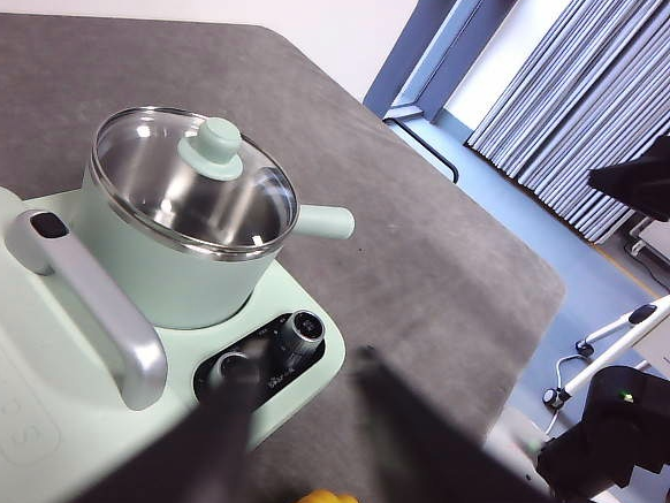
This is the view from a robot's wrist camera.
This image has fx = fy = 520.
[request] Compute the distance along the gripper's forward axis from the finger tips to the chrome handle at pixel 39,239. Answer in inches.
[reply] It's 7.2in.
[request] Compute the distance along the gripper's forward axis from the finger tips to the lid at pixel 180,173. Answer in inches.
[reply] It's 10.2in.
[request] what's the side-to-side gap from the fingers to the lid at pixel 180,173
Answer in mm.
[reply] Close to 93mm to the left.
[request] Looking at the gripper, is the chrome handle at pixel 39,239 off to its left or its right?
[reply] Left!
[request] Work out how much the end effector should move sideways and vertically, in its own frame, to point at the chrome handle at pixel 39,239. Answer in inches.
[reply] It's 6.3in to the left and 1.5in down in the gripper's frame.
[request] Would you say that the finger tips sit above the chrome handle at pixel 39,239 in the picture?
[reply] No.
